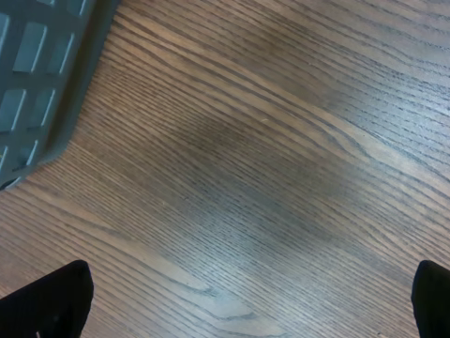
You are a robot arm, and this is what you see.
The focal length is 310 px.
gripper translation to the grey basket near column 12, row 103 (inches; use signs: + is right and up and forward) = -5, +1, +4
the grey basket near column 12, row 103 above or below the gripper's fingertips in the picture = above
